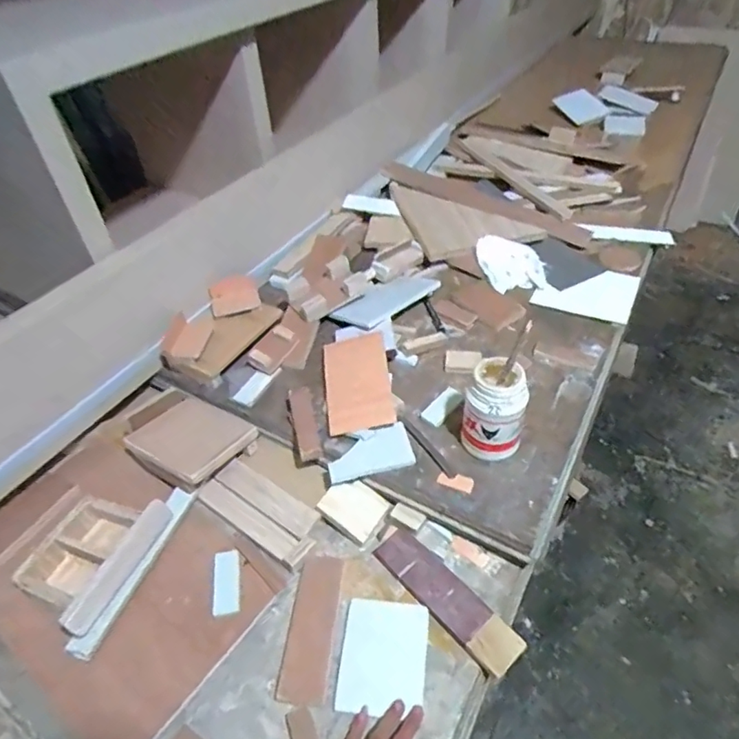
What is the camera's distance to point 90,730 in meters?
0.549

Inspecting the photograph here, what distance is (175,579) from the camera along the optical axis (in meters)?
0.635

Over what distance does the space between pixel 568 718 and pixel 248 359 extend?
1130mm

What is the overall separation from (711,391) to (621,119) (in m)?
1.016

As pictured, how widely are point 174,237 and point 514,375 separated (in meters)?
0.629

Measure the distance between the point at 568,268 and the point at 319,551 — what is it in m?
0.704

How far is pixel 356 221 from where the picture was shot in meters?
1.138

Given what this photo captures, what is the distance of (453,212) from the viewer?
1.082 m

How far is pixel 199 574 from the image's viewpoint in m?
0.640

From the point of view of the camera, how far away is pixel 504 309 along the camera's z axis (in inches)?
37.09

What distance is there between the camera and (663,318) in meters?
2.171

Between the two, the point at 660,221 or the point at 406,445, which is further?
the point at 660,221

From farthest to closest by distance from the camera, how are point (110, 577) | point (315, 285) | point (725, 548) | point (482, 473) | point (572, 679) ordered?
point (725, 548), point (572, 679), point (315, 285), point (482, 473), point (110, 577)

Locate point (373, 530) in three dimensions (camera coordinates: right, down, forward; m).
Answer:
(0.005, 0.215, 0.687)

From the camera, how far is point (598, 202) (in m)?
1.182

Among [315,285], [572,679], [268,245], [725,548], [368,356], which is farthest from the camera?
[725,548]

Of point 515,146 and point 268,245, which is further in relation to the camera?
point 515,146

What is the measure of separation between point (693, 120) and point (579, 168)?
23.41 inches

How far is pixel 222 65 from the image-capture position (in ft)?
3.380

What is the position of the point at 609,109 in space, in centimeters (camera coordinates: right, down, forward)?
(72.5, -78.3, 155.2)

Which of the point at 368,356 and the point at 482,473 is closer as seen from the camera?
the point at 482,473

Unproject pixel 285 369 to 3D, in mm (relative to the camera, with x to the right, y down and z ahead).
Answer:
(-138, -1, 843)

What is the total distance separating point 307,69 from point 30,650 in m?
1.187
